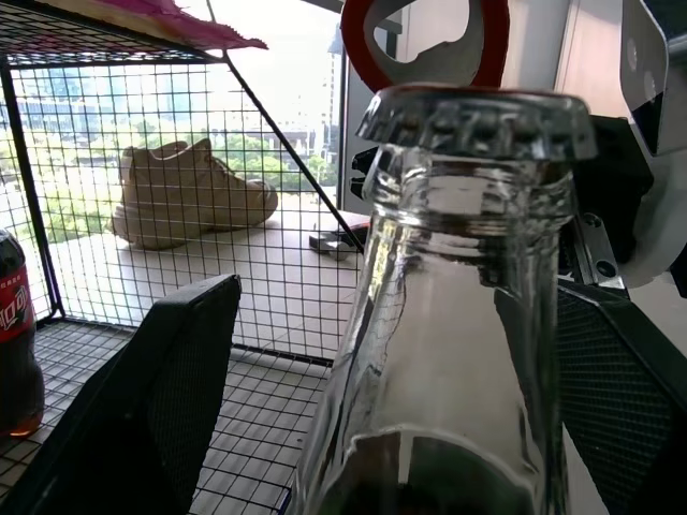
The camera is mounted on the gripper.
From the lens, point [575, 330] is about 7 centimetres away.
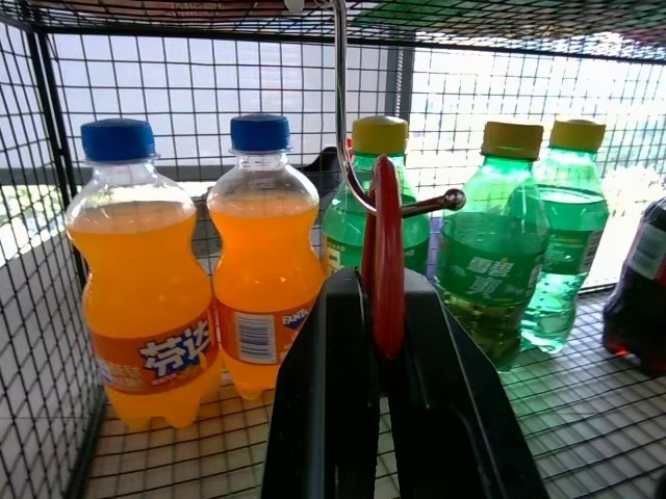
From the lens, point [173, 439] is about 22 centimetres away.
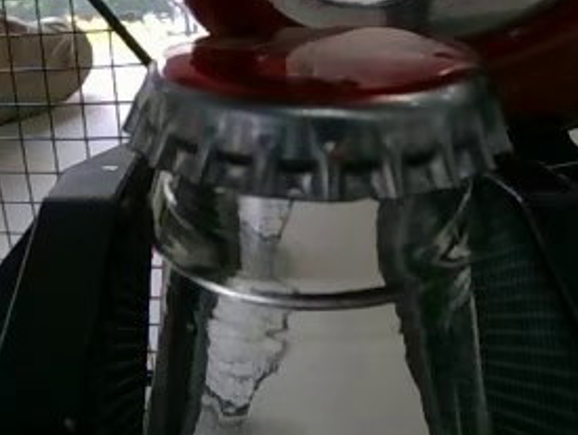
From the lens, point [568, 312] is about 7 centimetres away.
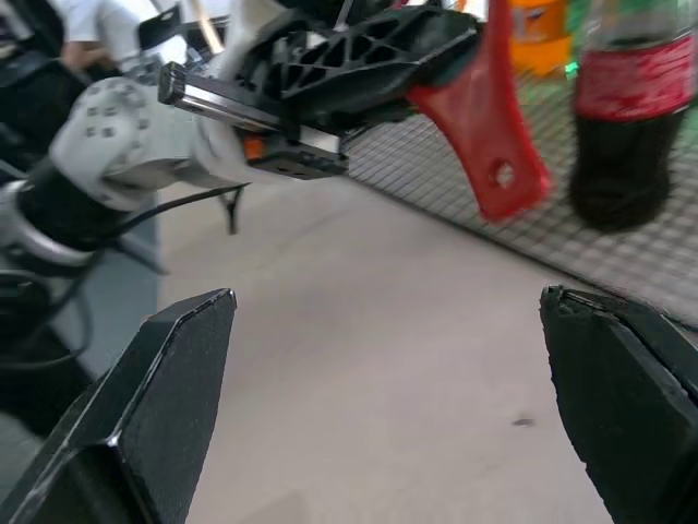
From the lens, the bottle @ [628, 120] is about 21 centimetres away.
